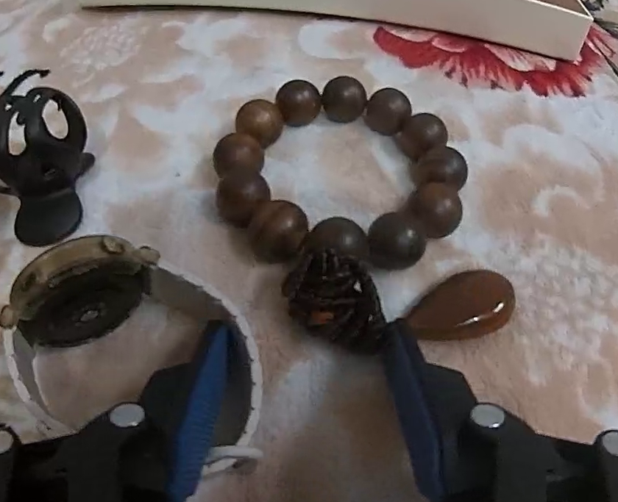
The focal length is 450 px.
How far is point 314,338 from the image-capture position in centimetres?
12.7

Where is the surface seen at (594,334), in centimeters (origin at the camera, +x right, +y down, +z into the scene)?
(9.1, 2.8, 12.3)

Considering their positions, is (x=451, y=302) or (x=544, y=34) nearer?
(x=451, y=302)

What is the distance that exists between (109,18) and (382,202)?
0.22 metres

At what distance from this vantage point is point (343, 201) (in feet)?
0.53

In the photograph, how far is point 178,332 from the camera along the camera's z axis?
129 mm

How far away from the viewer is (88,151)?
0.17 meters

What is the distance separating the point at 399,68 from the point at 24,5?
0.937 ft

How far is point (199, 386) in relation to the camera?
0.09 m

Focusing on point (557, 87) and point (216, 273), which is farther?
point (557, 87)

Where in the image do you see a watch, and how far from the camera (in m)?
(84, 296), 0.112 m

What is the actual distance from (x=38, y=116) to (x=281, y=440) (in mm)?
123

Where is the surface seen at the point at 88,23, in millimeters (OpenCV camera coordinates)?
(-141, -142, 237)

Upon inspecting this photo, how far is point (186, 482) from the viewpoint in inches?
2.61

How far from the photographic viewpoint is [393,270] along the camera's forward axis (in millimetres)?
143

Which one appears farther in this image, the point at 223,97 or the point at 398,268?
the point at 223,97

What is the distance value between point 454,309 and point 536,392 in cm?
3.5

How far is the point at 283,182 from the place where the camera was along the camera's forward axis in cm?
16.7

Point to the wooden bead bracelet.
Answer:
[341,171]
